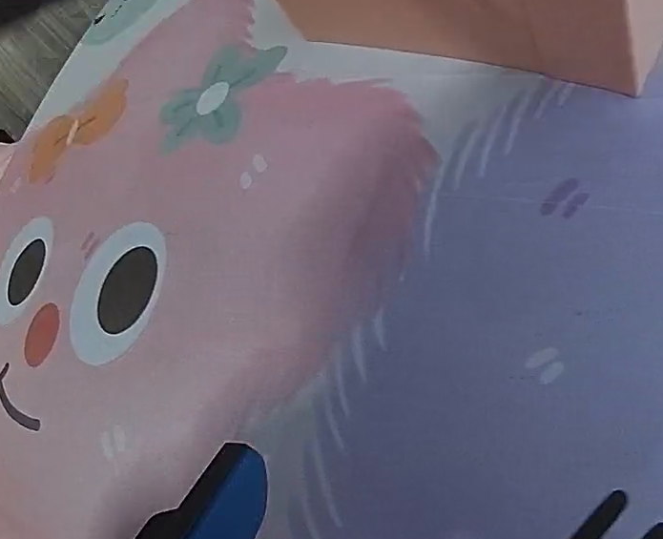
Looking through the camera, the spot at pixel [282, 175] is about 9 inches away.
The spot at pixel [197, 336] has a depth from the camera of 9 inches.
Of the two, the spot at pixel [95, 144] and the spot at pixel [77, 361], the farther is the spot at pixel [95, 144].
A string stretched from the spot at pixel [282, 175] to the spot at pixel [479, 200] would measure 3 inches.
